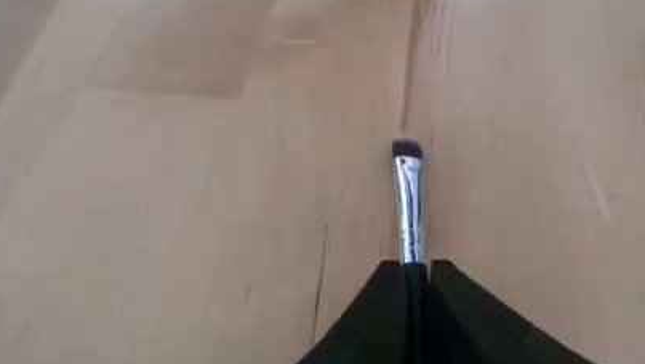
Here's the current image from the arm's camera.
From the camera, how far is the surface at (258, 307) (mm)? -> About 127mm
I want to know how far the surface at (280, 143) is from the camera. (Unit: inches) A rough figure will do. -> About 6in
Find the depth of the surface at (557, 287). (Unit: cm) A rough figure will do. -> About 12cm
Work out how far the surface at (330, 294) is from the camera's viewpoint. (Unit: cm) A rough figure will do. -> About 13cm
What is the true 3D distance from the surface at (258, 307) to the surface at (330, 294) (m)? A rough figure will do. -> About 0.02m
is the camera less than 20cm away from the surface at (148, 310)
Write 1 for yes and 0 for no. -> 1
